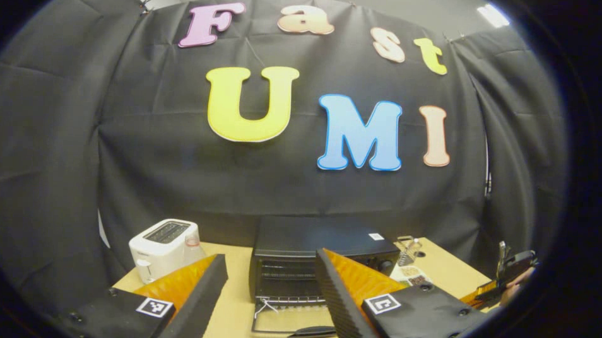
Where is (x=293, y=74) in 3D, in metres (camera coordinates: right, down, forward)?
(-0.017, -0.419, 0.715)

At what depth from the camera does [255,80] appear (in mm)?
710

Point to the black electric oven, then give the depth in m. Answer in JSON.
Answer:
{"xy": [303, 237], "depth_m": 0.493}

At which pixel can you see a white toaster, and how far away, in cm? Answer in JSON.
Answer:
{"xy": [164, 246], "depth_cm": 38.1}

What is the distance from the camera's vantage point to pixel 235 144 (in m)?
0.69

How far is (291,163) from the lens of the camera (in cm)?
73.5

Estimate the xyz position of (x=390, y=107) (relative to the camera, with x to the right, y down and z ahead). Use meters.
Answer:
(0.399, -0.293, 0.778)

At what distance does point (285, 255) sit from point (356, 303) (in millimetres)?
354

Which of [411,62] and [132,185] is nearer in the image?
[132,185]

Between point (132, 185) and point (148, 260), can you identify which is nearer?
point (148, 260)

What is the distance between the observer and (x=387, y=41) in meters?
0.78

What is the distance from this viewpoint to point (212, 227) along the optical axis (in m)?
0.72

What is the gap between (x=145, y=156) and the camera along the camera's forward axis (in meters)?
0.62

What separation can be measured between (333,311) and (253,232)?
71.7 centimetres

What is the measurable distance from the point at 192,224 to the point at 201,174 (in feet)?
0.73

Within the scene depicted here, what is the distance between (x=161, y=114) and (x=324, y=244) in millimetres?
774

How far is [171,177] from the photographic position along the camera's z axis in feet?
2.17

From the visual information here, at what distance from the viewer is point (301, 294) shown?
43.7 centimetres

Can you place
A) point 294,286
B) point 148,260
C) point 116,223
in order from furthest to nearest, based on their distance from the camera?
point 116,223
point 294,286
point 148,260
